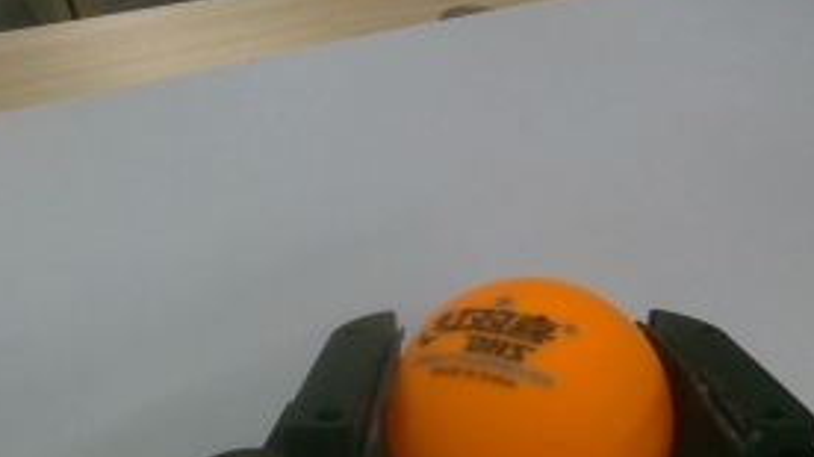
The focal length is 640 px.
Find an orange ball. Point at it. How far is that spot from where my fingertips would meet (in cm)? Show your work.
Where the fingertips would meet: pixel (515, 366), depth: about 11.4 cm
Orange ball: pixel (532, 408), depth: about 6.8 cm
Ahead = object depth - fingertip depth = 6.8 - 11.4 = -4.6 cm
Right of the fingertips: about -0.2 cm
Down from the fingertips: about 0.1 cm
Total distance = sqrt(ahead^2 + right^2 + down^2) = sqrt((-4.6)^2 + (-0.2)^2 + 0.1^2) = 4.6 cm
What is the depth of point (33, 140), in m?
0.249
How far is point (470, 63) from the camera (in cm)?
32.5
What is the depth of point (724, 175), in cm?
29.8
